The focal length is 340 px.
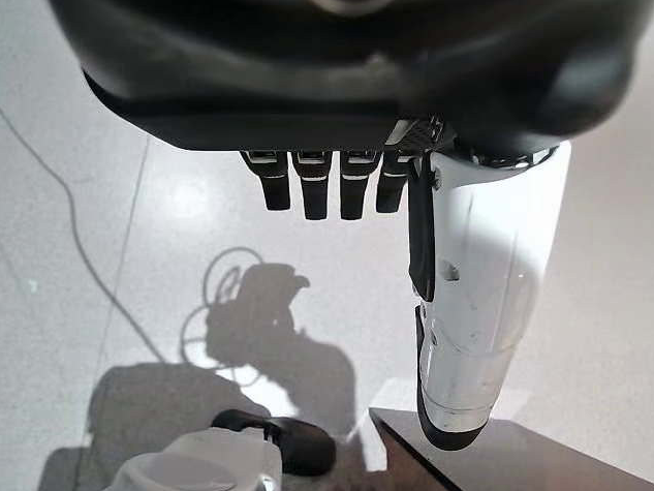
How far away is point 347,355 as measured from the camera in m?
0.541

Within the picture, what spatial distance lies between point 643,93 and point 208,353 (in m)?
1.241

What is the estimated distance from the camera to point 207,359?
19.76 inches

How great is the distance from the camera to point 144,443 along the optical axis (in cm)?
45.8

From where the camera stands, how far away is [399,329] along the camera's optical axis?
57.1 cm

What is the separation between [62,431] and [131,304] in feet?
0.568

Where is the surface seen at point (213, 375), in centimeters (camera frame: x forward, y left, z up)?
(49.7, 16.4, -18.9)

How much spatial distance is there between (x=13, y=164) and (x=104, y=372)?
353 millimetres

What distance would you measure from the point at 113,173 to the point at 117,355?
286mm

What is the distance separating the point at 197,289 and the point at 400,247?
35.3cm

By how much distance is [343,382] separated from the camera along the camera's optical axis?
1.730 ft

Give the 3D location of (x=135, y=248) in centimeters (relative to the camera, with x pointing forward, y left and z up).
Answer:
(52.9, 29.4, -0.5)

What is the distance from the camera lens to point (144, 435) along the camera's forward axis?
461 millimetres

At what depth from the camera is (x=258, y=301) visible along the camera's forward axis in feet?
1.774

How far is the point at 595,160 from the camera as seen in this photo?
779mm

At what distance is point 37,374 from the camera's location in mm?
459

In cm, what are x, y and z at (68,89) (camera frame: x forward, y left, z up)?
(58.6, 44.3, 26.8)

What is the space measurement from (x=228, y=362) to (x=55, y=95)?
53.4 cm
